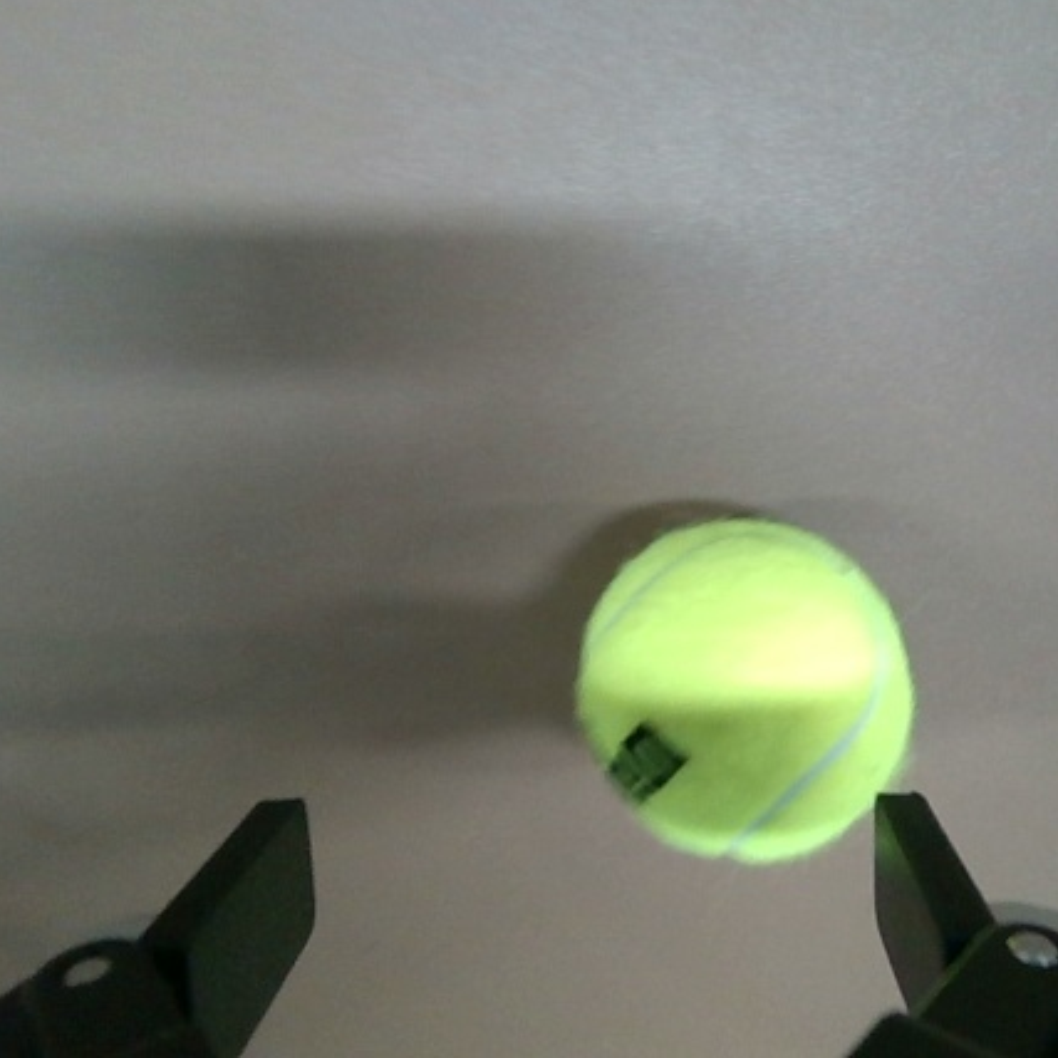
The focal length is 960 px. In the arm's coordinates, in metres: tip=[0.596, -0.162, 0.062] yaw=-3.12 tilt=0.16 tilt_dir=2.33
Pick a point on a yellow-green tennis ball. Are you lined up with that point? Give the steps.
Yellow-green tennis ball: at (747, 692)
Going straight down, the gripper lands at: (587, 745)
Offset right in the image ≈ 0.028 m
Offset up in the image ≈ 0.015 m
Image right, in the arm's axes = (cos(yaw), sin(yaw)) = (cos(-3.12), sin(-3.12)) = (-1.000, -0.022)
Image up, in the arm's axes = (-sin(yaw), cos(yaw)) = (0.022, -1.000)
Move = offset right × image right + offset up × image up = 0.028 × (-1.000, -0.022) + 0.015 × (0.022, -1.000) = (-0.028, -0.016) m
Goal = tip + move = (0.596, -0.162) + (-0.028, -0.016) = (0.568, -0.178) m
Length of the move = √((-0.028)² + (-0.016)²) = 0.032 m
Lined up (within 0.02 m)? 0.032 ≥ 0.02, so no
